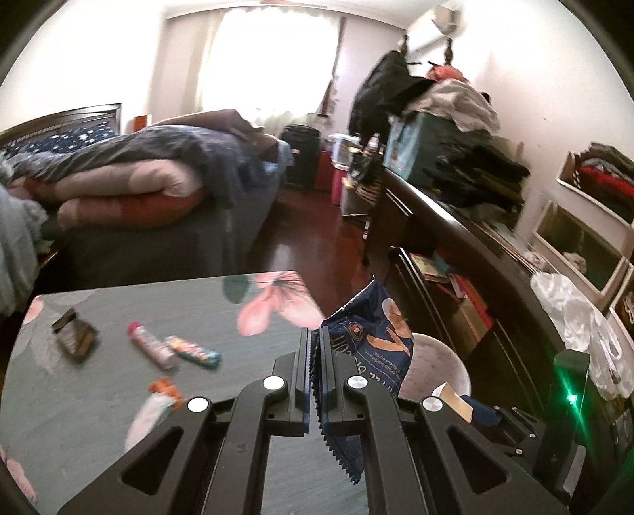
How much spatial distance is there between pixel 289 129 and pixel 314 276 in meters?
1.926

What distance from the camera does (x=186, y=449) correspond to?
0.146ft

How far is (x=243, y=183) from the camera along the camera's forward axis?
79.0 cm

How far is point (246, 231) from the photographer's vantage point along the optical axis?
1.019 metres

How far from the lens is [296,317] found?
366mm

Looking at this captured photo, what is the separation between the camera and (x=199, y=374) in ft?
0.822

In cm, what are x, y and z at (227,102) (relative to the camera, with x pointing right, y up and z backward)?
(-107.4, 210.0, -232.4)

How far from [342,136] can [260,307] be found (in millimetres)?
2272

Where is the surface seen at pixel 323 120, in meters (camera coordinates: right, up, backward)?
(0.121, 1.854, -2.557)

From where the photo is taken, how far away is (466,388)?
37.5 centimetres

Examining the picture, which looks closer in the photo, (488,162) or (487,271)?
(487,271)

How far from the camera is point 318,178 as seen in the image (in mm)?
2704

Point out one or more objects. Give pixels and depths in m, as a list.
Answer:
- bed [139,190]: 0.443 m
- dark blue snack bag [369,341]: 0.144 m
- long dark cabinet [456,222]: 0.608 m

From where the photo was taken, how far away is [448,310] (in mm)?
694

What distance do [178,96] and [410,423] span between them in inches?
142.43

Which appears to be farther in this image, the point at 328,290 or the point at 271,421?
the point at 328,290

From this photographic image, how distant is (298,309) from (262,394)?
311 mm
